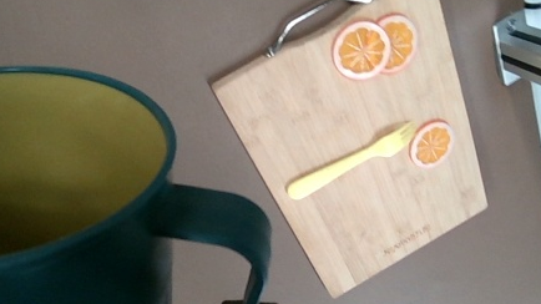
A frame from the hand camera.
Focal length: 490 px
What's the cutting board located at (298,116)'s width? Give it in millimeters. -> Approx. 237 millimeters.
